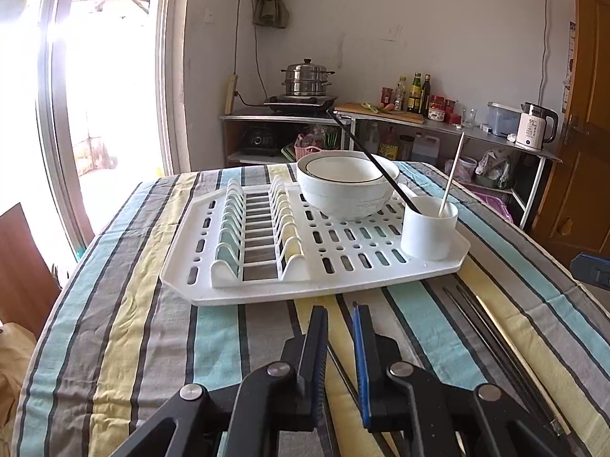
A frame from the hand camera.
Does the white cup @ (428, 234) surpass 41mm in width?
yes
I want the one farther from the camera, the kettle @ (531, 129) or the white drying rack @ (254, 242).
the kettle
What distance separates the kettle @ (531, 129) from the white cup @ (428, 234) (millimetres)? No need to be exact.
1251mm
